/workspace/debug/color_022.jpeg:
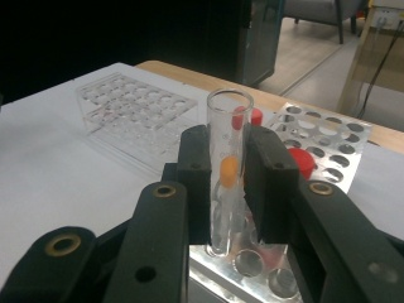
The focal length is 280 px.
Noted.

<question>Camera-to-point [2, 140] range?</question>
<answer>40.9 centimeters</answer>
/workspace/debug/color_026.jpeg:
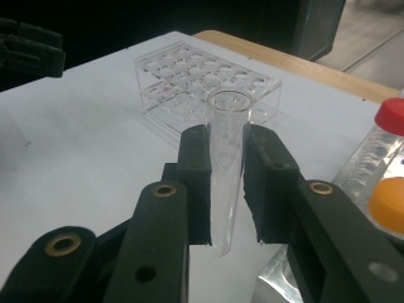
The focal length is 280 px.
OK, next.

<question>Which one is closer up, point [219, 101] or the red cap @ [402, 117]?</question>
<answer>point [219, 101]</answer>
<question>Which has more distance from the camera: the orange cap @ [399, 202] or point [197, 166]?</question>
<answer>the orange cap @ [399, 202]</answer>
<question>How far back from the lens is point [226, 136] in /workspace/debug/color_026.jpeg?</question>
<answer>8.7 centimeters</answer>
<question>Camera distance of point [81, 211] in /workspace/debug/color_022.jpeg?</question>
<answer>30.6 centimeters</answer>
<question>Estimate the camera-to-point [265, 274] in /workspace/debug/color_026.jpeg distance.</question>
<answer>13.8 centimeters</answer>
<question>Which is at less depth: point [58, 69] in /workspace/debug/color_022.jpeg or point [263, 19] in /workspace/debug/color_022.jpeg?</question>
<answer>point [58, 69] in /workspace/debug/color_022.jpeg</answer>
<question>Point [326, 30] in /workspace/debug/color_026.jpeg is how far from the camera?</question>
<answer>174.3 centimeters</answer>
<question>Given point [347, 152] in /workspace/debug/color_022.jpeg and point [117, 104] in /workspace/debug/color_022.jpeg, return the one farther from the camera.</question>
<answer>point [117, 104] in /workspace/debug/color_022.jpeg</answer>
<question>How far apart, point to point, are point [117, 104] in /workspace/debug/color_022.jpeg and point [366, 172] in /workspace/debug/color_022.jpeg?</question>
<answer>33.6 centimeters</answer>
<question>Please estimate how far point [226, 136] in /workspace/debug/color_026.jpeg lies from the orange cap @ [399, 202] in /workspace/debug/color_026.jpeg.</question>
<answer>7.3 centimeters</answer>
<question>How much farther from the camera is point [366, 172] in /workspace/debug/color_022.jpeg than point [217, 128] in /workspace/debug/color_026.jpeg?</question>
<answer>26.9 centimeters</answer>
